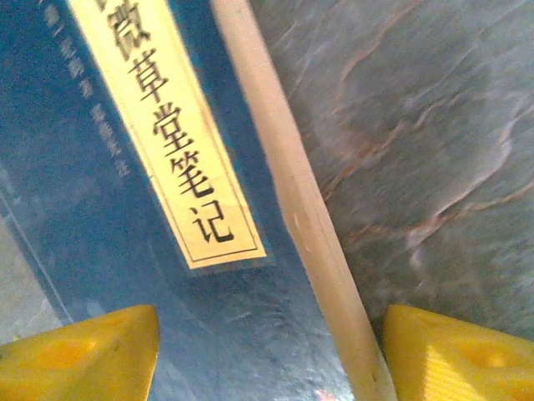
How far is it from the fingertips to the label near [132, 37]?
87mm
Compute the distance along the gripper's forward axis from the finger tips to the book.
26mm
Operator question: is the book on the right of the gripper? (yes/no)
No
